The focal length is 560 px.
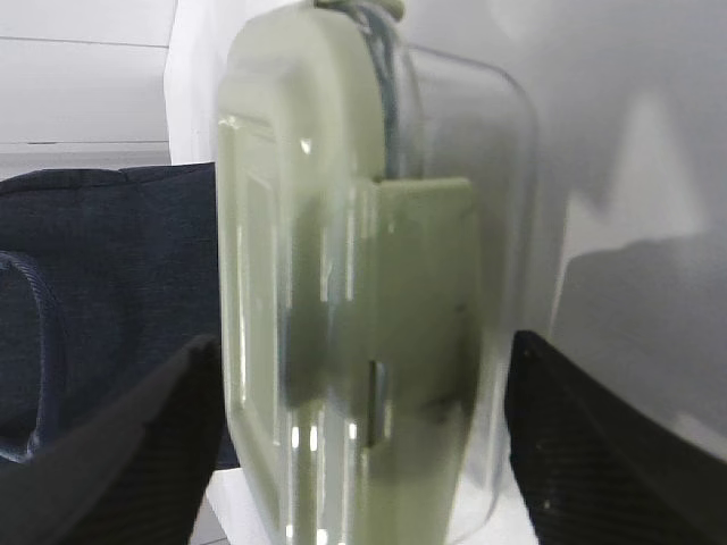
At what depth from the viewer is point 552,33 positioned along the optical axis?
12.1 centimetres

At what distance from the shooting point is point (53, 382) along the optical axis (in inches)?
12.04

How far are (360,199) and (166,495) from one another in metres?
0.06

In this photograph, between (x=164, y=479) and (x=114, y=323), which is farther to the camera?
(x=114, y=323)

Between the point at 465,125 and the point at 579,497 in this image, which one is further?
the point at 465,125

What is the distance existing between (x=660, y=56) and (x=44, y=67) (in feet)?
2.69

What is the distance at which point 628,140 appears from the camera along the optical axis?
0.11m

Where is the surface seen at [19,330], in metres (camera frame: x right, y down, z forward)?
(-0.211, 0.048, 0.342)

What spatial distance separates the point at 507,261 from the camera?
14.3cm

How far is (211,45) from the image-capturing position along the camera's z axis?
0.46 metres

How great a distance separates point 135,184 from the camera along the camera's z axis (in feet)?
1.30

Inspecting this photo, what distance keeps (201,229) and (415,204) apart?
33.4 centimetres

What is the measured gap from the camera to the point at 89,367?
342 millimetres

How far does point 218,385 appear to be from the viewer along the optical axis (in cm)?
11.7

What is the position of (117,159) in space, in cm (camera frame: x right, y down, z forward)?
(-45.8, -17.0, 103.4)

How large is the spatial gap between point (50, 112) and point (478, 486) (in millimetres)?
913

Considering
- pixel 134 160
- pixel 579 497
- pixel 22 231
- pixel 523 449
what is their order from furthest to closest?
pixel 134 160 > pixel 22 231 > pixel 523 449 > pixel 579 497

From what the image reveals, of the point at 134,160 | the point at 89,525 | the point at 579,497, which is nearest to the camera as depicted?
the point at 89,525

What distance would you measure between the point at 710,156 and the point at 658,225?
0.01m

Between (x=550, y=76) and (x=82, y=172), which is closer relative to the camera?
(x=550, y=76)

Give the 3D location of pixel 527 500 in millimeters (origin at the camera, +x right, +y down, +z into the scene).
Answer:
(32, 49, 111)

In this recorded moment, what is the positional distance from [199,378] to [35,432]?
0.26 m

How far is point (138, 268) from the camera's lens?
0.37m
